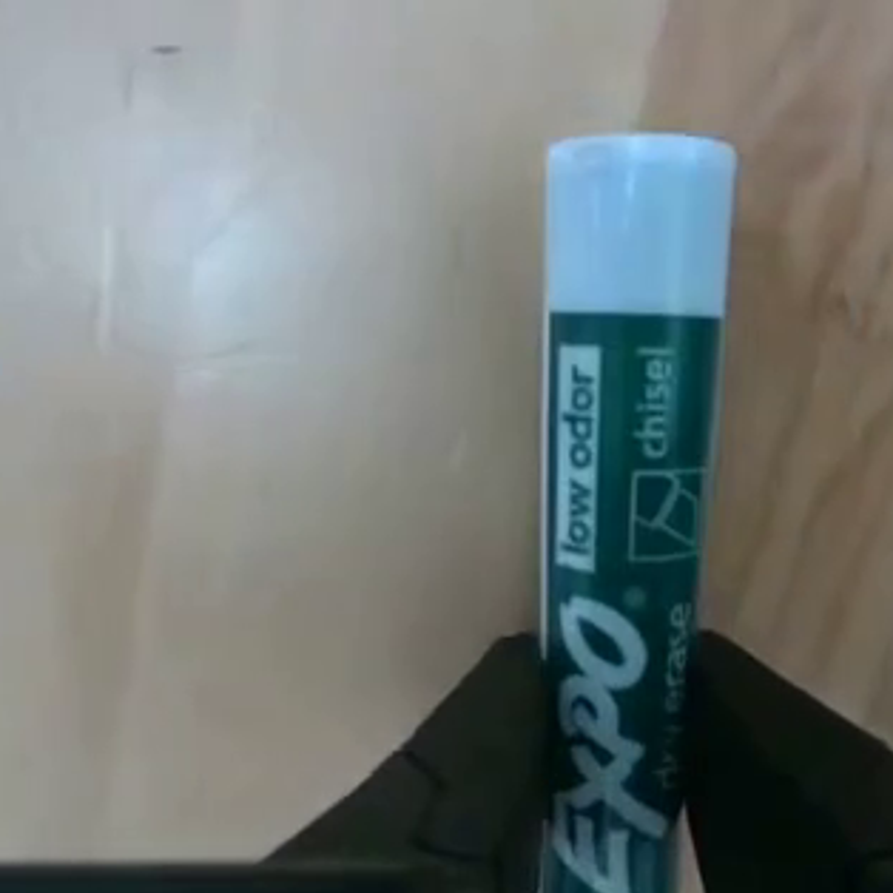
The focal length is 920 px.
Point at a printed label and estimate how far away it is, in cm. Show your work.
Location: (629, 416)
Endpoints: (547, 619), (695, 624)
Size in pixels = √((695 − 547)² + (624 − 619)²) = 148 px
Actual size ≈ 1.4 cm
Depth = focal length × actual size / size in pixels = 920 × 1.4 / 148 = 8.7 cm
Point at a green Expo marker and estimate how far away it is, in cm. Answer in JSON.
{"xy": [635, 186], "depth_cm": 7.8}
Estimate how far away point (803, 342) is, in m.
0.097
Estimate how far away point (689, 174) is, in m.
0.078
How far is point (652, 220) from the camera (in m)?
0.079
